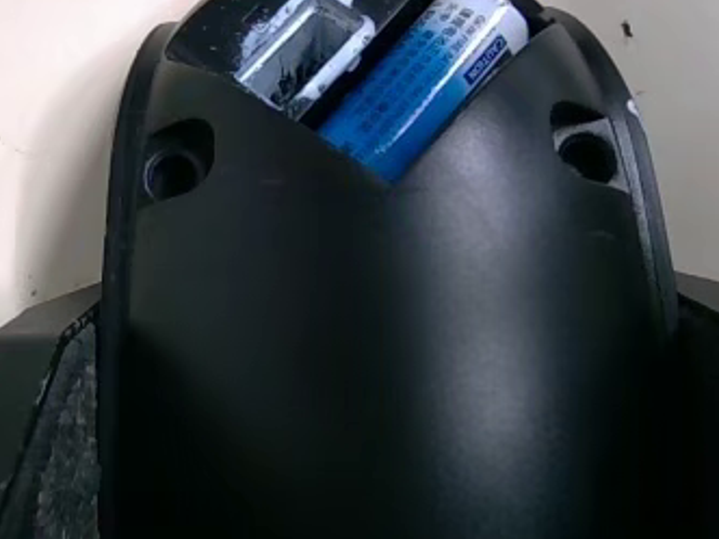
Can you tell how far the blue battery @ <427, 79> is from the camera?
That's 0.087 m.
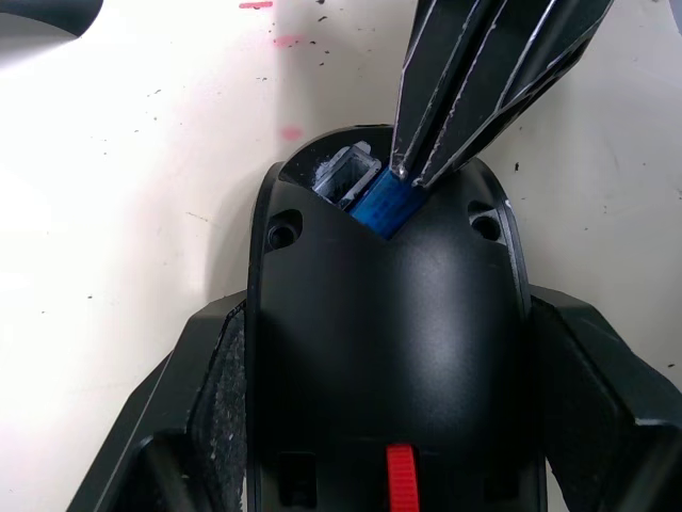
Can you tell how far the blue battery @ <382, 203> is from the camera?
That's 0.083 m.
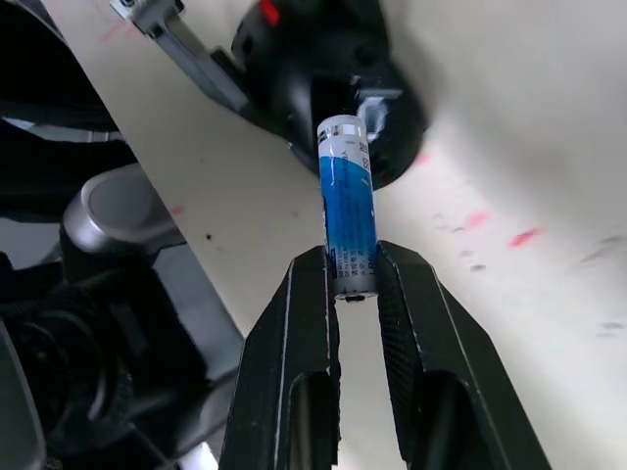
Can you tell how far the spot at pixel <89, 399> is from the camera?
That's 0.279 m.
